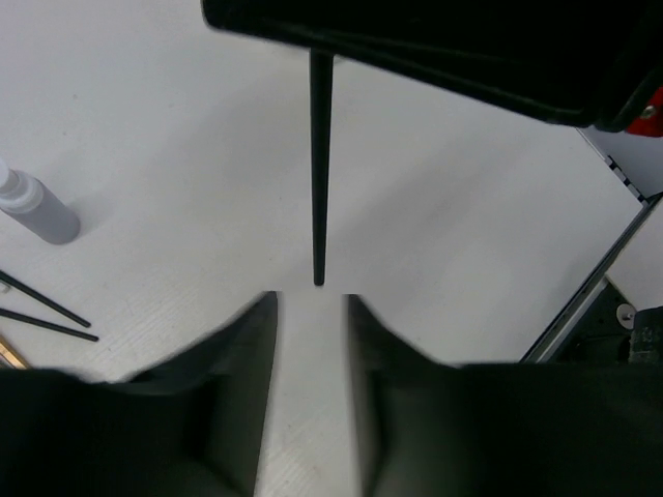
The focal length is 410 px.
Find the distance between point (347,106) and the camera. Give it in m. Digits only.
0.447
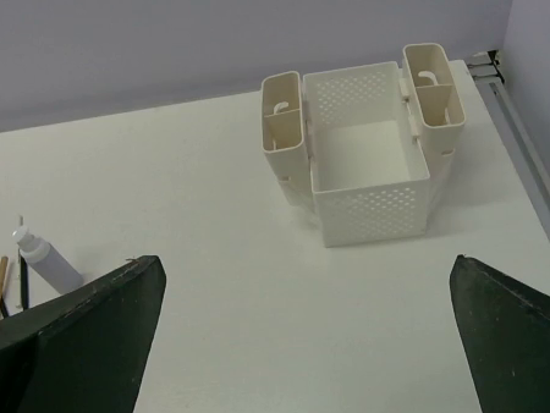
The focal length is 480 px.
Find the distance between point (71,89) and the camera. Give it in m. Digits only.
0.800
